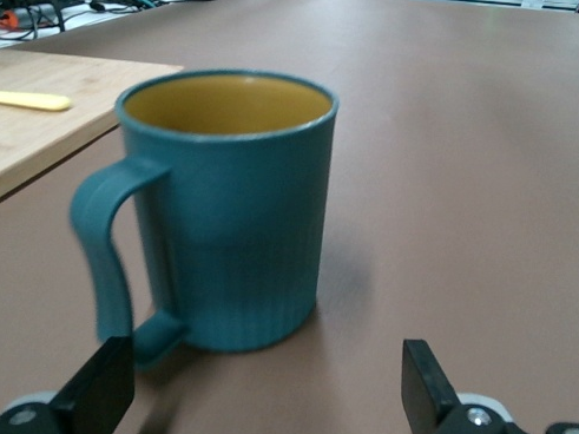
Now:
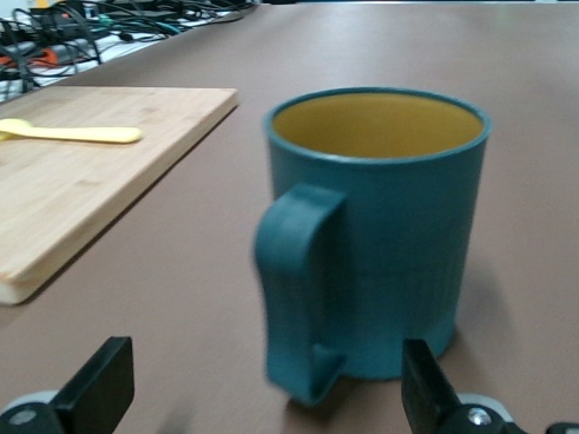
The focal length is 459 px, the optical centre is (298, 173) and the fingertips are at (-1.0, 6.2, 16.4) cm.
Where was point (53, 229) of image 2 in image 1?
out of view
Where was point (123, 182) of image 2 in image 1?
[36, 148]
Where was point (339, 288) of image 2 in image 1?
[174, 259]
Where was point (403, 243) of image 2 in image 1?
[230, 219]
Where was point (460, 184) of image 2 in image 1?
[294, 165]
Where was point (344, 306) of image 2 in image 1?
[181, 277]
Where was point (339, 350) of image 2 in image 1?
[183, 320]
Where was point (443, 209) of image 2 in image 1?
[274, 188]
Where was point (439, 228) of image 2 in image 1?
[273, 206]
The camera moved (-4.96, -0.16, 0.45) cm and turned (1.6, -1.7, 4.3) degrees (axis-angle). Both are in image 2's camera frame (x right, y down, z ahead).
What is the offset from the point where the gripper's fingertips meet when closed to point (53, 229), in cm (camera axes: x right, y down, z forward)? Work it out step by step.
Same point in image 1: out of view, so can't triangulate
Depth ≈ 24.9 cm
Right of the camera = (x - centre x) × depth / focal length = (53 - 298) × 24.9 / 459 = -13.3 cm
Down from the camera = (y - centre y) × depth / focal length = (229 - 173) × 24.9 / 459 = 3.0 cm
Offset = (right, down, depth) - fingertips = (-13.3, 3.0, 24.9) - (-1.0, 6.2, 16.4) = (-12.3, -3.2, 8.5) cm
Between the fingers? no
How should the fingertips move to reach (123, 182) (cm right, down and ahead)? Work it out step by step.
Same point in image 1: (36, 148)
Lens distortion: small
Corrected for the turn = (36, 148) rotated by (-1.6, 1.7, -4.3) degrees = (53, 180)
Disparity in x = 53 - 123 = -70 px
Pixels from centre = 53 - 298 = -245 px
Depth = (focal length × move right - pixels from centre × move ahead) / disparity = (459 × (-4.96) - (-245) × 0.45) / (-70) = (-2276.64 - (-110.25)) / (-70) = -2166.39 / (-70) = 30.9 cm
Right of the camera = (x - centre x) × depth / focal length = (123 - 298) × 30.9 / 459 = -11.8 cm
Down from the camera = (y - centre y) × depth / focal length = (182 - 173) × 30.9 / 459 = 0.6 cm
Offset = (right, down, depth) - fingertips = (-11.8, 0.6, 30.9) - (-1.0, 6.2, 16.4) = (-10.8, -5.6, 14.5) cm
Between the fingers? no
